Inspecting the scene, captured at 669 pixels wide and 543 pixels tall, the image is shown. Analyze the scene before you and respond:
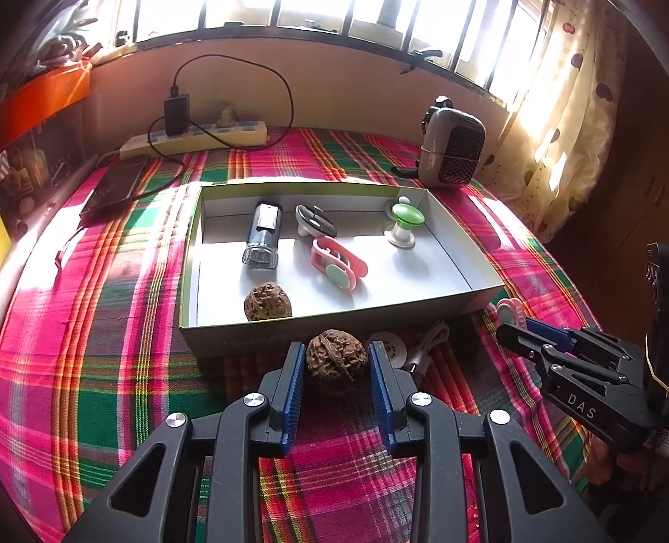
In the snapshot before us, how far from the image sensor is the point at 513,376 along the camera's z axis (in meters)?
0.170

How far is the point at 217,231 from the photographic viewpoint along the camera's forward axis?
217mm

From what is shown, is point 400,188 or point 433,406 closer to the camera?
point 433,406

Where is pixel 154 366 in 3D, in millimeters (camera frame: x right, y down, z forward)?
(-113, 58, 128)

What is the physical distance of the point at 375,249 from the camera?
0.240 m

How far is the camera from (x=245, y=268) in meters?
0.195

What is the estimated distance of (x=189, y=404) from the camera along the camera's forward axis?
0.392 feet

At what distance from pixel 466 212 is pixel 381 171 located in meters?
0.145

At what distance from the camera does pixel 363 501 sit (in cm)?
10.0

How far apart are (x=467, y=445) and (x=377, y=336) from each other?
0.324ft

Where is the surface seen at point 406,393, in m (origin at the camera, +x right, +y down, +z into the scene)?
(0.025, 0.041, 0.081)

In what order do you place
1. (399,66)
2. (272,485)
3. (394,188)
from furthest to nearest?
(399,66) > (394,188) > (272,485)

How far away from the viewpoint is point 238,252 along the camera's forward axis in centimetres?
20.5

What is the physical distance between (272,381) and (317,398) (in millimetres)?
64

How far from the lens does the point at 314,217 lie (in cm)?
22.3

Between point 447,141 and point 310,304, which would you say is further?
point 447,141

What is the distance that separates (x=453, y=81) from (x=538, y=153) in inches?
12.87

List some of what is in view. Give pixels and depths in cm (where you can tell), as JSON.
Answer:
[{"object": "walnut", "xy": [337, 360], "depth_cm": 10.6}, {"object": "box", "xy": [307, 331]}]
